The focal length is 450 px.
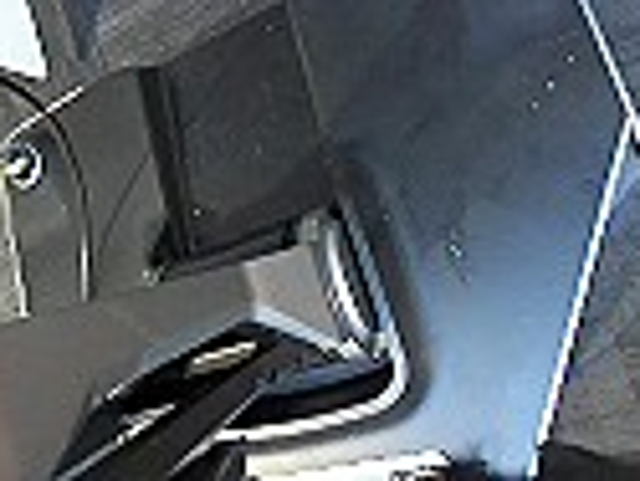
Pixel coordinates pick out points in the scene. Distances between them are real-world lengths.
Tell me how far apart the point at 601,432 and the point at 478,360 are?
0.368m

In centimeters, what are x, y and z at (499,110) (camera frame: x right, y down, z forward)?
(14.4, -10.5, 36.0)

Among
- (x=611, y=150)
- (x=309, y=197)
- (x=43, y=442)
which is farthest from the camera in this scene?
(x=309, y=197)

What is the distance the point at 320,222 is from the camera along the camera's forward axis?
0.337 m

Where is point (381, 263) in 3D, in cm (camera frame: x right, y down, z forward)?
(5.3, 2.0, 38.6)

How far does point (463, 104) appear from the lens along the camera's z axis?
37.0cm

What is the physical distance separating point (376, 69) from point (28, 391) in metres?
0.367

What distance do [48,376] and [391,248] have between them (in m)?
0.296

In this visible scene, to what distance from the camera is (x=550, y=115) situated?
0.346 meters

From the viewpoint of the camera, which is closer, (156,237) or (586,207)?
(586,207)

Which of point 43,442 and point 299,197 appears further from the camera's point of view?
point 299,197

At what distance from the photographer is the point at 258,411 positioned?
1.389 feet

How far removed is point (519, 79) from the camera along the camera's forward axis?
355mm

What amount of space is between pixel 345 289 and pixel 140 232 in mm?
253

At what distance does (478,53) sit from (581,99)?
87 millimetres

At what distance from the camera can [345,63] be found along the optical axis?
41.2 cm

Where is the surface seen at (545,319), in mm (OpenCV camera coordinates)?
(173, 61, 343)

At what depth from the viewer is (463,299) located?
363 mm

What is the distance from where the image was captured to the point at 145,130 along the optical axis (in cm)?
47.7

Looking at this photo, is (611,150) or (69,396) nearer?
(69,396)

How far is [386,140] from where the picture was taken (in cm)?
39.2

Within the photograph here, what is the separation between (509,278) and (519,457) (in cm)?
13.9

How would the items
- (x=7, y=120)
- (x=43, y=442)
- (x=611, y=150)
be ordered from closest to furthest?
(x=43, y=442) → (x=611, y=150) → (x=7, y=120)
